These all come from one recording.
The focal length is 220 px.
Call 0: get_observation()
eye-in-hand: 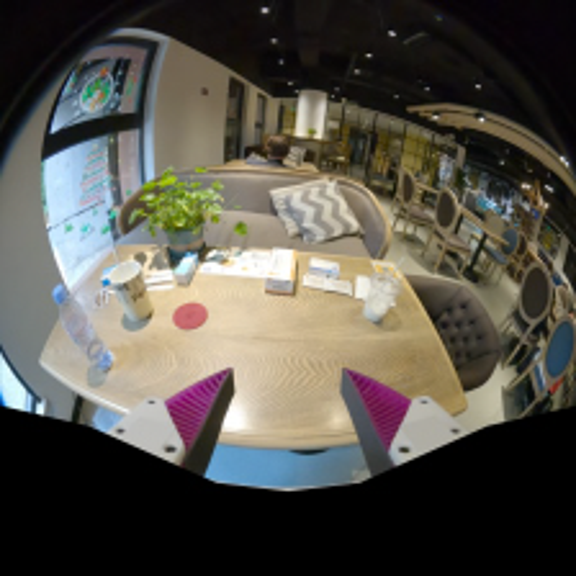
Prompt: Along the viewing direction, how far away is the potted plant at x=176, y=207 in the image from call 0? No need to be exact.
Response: Looks like 56 centimeters.

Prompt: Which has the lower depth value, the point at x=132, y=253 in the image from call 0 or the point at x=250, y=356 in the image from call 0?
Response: The point at x=250, y=356 in the image from call 0 is closest.

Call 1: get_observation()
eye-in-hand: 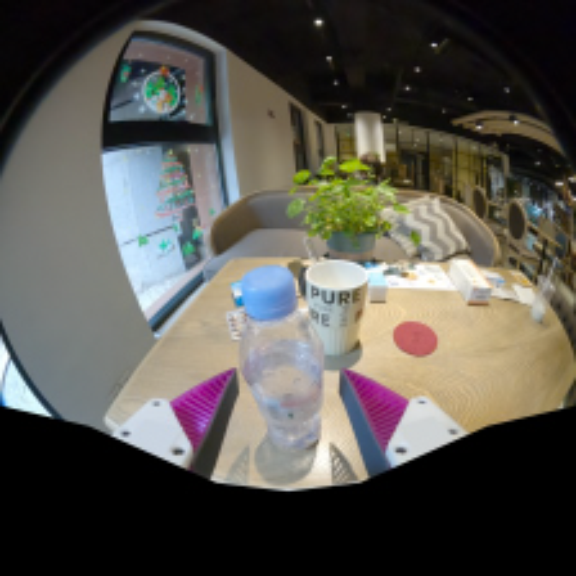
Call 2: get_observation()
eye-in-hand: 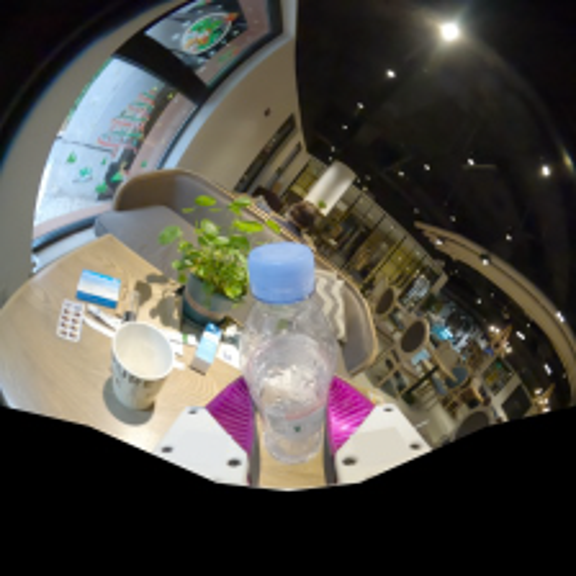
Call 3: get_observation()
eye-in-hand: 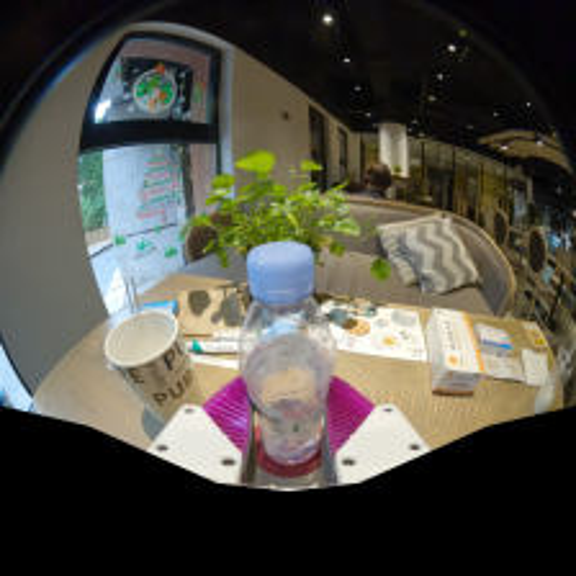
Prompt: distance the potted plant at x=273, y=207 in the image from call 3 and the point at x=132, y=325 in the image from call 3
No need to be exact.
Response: Just about 27 centimeters.

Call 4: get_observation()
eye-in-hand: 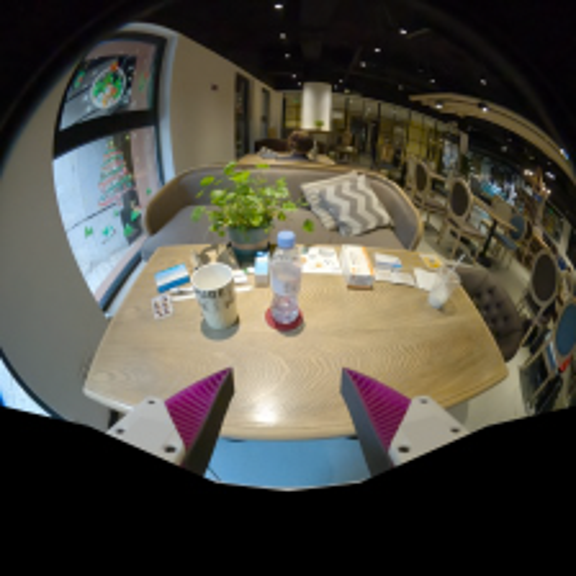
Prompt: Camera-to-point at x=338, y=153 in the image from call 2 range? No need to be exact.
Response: Looks like 447 centimeters.

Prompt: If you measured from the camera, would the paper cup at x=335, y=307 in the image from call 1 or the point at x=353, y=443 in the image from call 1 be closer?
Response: The point at x=353, y=443 in the image from call 1, it seems.

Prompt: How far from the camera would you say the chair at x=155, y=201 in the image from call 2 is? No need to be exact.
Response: Depth: 117 centimeters.

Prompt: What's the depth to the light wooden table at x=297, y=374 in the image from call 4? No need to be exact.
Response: About 43 centimeters from the camera.

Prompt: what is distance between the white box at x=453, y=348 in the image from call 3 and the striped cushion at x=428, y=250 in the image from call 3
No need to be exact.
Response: Roughly 87 centimeters.

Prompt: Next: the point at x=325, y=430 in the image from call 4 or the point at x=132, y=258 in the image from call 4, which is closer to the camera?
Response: The point at x=325, y=430 in the image from call 4 is in front.

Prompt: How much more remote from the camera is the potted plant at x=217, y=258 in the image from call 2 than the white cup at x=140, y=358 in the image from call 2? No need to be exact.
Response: Around 17 centimeters deeper.

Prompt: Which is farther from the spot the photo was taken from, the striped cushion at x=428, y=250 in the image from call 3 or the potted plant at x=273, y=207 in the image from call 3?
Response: The striped cushion is further away.

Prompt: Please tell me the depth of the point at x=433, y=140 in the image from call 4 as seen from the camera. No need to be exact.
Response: Close to 407 centimeters.

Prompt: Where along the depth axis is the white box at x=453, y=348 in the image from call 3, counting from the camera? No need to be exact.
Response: Looks like 25 centimeters.

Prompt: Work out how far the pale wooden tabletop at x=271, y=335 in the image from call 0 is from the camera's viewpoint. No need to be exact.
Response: I'd estimate 50 centimeters.

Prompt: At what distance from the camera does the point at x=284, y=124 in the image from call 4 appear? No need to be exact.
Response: Somewhere near 485 centimeters.

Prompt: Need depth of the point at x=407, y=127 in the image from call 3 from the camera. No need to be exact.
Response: About 354 centimeters.

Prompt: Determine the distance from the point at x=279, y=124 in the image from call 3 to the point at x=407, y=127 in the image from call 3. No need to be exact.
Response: About 366 centimeters.

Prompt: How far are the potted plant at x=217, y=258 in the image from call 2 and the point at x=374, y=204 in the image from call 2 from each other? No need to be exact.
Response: Around 570 centimeters.

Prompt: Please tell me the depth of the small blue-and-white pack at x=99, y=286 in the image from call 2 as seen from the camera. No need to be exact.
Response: Estimated at 34 centimeters.

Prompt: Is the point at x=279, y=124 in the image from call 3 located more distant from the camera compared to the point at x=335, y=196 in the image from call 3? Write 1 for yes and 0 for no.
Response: 1

